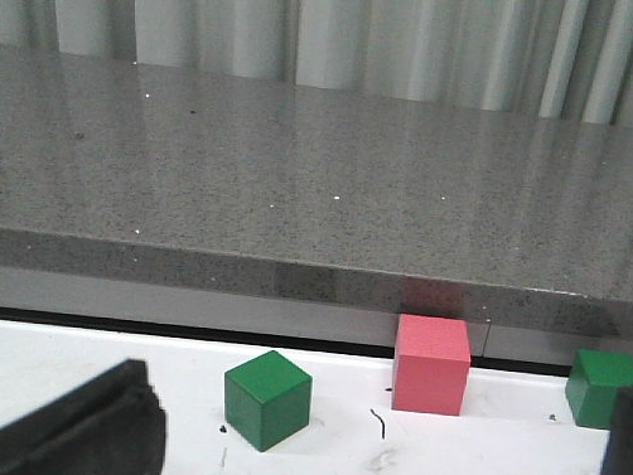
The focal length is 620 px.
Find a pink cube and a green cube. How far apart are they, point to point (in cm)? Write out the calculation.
Pink cube: pixel (433, 353), depth ≈ 50.3 cm
Green cube: pixel (267, 391), depth ≈ 45.8 cm
Offset in the image plane ≈ 12.6 cm
Depth offset = 50.3 - 45.8 = 4.5 cm
Straight-line distance = √(offset in the image plane² + depth offset²) = √(12.6² + 4.5²) = 13.4 cm
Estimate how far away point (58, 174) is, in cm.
63.4
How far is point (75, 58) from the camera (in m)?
1.042
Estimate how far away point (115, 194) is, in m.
0.609
